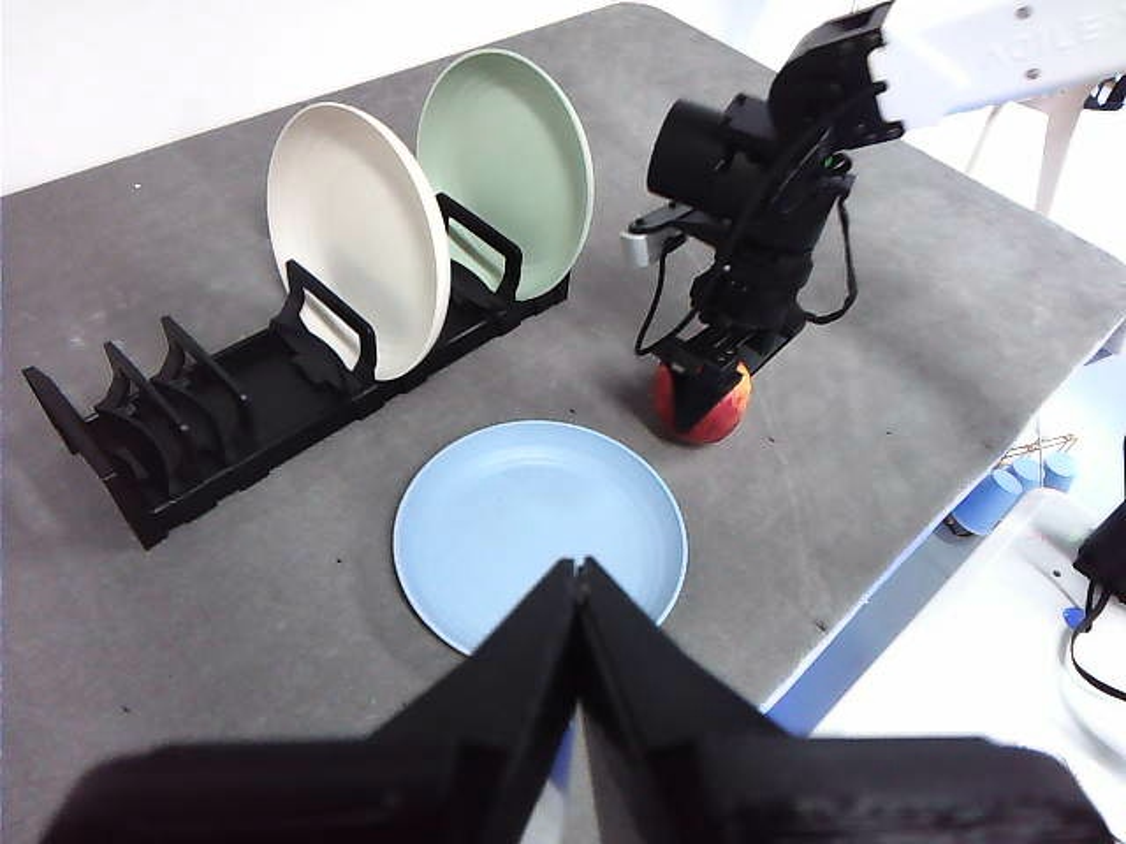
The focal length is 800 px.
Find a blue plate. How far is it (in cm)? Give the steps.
Position in the image: (518, 496)
Edge pixels: (395, 552), (678, 508)
Size in the image = sqrt((678 - 395)^2 + (552 - 508)^2) = 286 px
Real size: about 20.1 cm
Distance = focal length * real size / size in the image = 800 * 20.1 / 286 = 56.2 cm
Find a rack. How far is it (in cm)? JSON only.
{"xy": [182, 438], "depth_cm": 54.9}
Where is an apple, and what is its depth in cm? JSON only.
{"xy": [729, 408], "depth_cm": 60.2}
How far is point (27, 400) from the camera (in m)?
0.606
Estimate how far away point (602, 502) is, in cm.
58.7
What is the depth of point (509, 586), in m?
0.538
